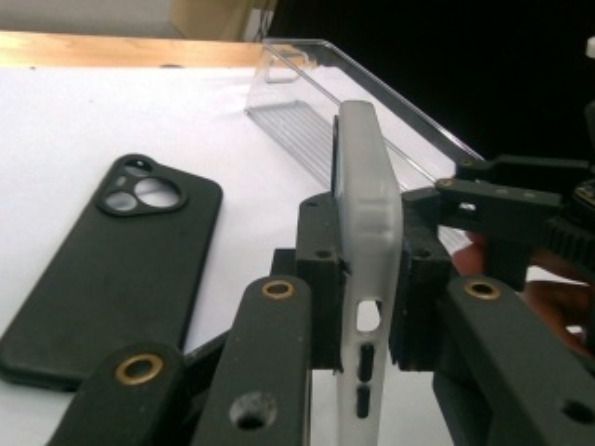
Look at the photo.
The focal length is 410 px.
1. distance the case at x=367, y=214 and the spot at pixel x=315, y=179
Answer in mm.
About 290 mm
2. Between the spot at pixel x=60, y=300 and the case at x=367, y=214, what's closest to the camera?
The case at x=367, y=214
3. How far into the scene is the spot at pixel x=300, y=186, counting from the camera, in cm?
About 35.4 cm
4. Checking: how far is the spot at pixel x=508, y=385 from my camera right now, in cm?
About 5.1 cm
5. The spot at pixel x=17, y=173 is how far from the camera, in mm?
About 258 mm
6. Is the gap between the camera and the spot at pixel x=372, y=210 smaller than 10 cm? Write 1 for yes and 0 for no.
1
